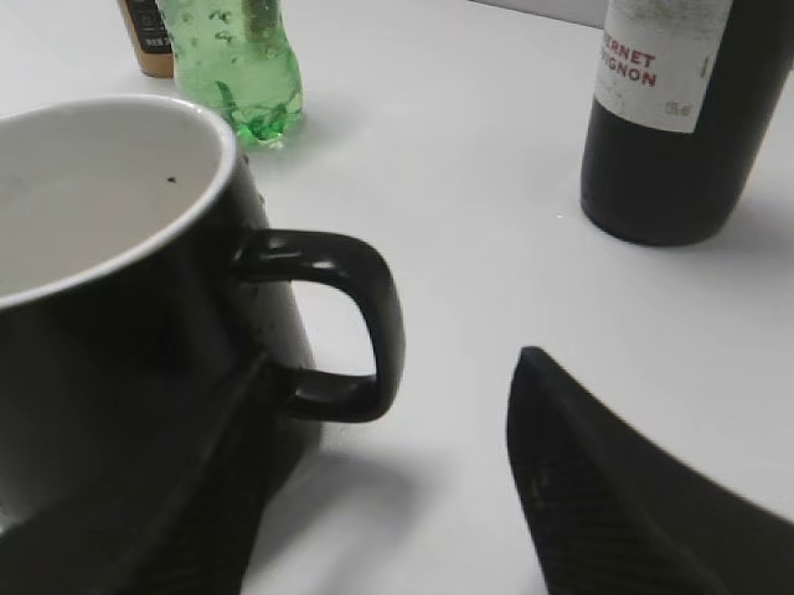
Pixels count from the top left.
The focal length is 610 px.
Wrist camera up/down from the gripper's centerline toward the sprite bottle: Up.
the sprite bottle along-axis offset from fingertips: 198 mm.
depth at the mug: 103 mm.
